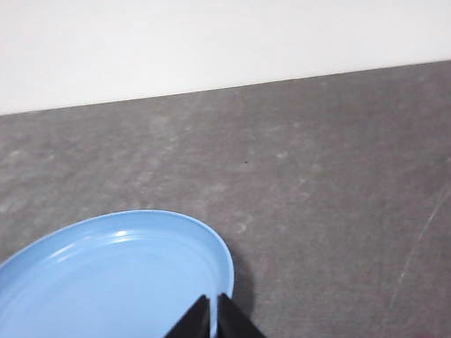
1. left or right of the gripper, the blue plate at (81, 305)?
Left!
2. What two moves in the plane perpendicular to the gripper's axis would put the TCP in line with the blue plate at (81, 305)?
Left: 10.0 cm / down: 10.5 cm
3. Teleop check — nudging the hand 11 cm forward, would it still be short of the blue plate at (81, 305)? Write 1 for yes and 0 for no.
1
